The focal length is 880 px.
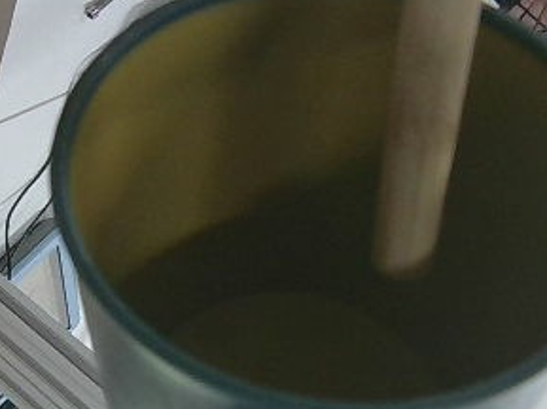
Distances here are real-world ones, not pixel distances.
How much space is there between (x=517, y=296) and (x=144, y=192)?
0.070 metres

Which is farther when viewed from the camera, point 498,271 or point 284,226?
point 284,226

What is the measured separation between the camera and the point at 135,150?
158mm

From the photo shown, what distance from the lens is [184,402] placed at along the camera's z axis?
0.108 meters

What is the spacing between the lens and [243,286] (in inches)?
7.87

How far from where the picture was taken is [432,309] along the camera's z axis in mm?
185

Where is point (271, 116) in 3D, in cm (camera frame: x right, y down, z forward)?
(0.0, -1.7, 17.1)

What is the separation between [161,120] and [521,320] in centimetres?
7.3

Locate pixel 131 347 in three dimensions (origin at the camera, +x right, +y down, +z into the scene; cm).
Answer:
(-1.8, 1.8, 10.9)

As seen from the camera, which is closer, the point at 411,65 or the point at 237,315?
the point at 411,65

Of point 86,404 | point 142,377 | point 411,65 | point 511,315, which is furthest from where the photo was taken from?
point 86,404

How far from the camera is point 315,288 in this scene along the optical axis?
201mm

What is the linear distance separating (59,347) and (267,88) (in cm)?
43.0

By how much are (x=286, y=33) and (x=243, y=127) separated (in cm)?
2.1

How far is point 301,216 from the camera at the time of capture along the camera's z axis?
18.8 centimetres

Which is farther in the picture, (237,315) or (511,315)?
(237,315)

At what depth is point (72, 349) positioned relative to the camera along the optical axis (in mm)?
557

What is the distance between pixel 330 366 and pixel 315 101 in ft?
0.190

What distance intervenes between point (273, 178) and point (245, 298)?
0.034 meters

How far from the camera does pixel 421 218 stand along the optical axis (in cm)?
15.9

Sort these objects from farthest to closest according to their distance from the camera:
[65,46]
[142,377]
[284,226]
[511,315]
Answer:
1. [65,46]
2. [284,226]
3. [511,315]
4. [142,377]

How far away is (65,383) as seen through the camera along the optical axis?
54.8 cm

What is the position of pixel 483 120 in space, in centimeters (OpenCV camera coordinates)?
(3.7, -1.5, 16.2)
